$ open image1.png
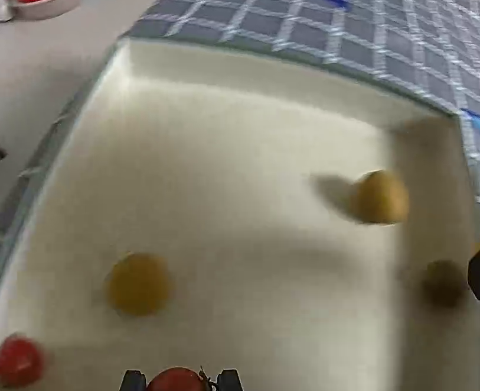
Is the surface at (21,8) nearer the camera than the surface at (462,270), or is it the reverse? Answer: The surface at (462,270).
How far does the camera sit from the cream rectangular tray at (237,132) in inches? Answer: 8.1 in.
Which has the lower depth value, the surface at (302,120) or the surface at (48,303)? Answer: The surface at (48,303).
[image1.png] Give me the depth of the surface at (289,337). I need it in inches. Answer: 5.7 in.
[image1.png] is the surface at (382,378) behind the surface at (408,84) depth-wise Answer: No.
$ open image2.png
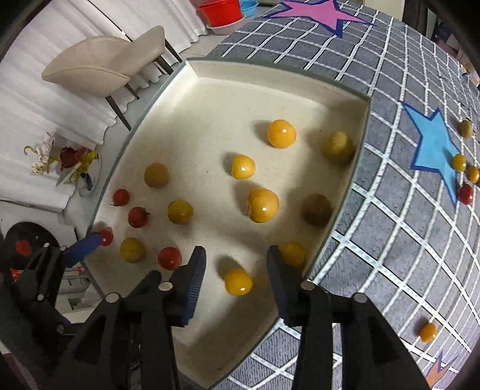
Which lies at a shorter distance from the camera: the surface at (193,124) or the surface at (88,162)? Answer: The surface at (193,124).
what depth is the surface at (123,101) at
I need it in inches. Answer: 42.7 in.
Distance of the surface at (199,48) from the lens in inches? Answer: 41.5 in.
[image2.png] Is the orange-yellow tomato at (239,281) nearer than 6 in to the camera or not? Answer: Yes.
